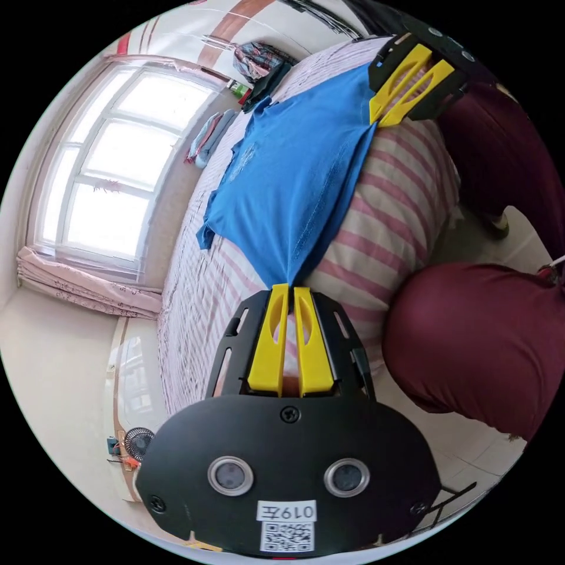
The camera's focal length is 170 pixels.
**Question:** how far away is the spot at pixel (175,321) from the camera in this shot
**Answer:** 1123 mm

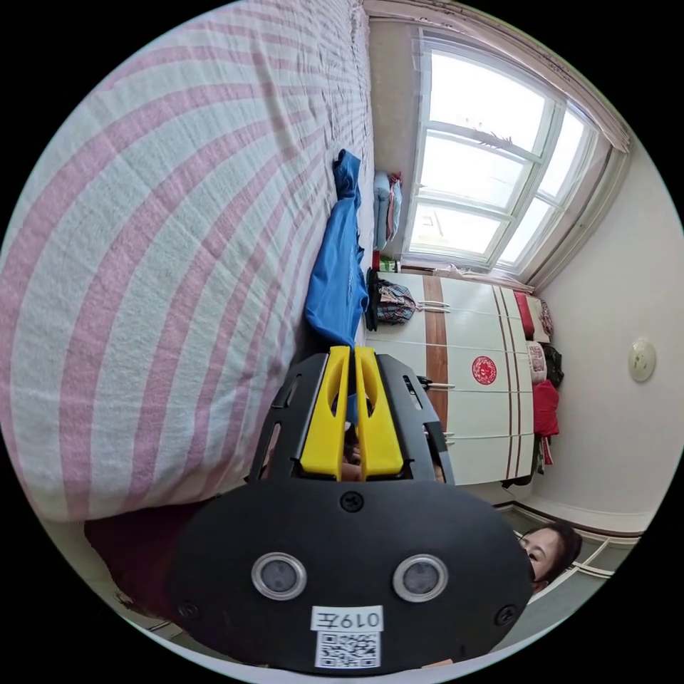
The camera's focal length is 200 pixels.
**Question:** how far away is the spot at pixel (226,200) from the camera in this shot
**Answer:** 113 mm

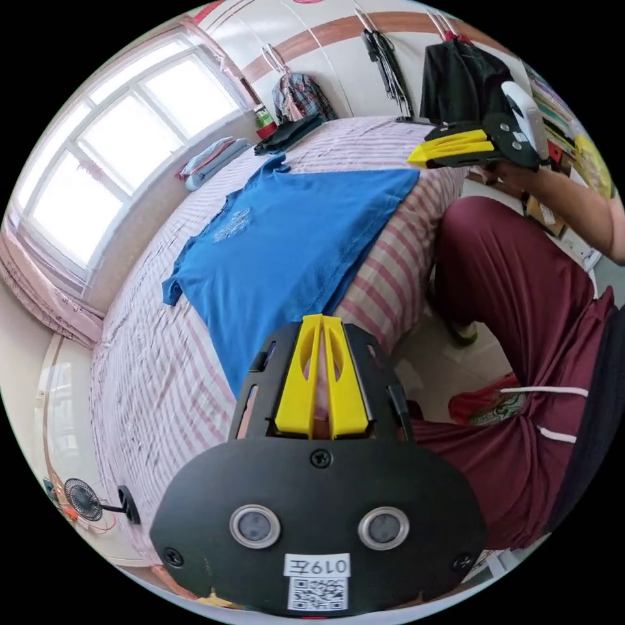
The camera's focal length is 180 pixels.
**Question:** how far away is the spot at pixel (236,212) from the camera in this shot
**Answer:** 679 mm

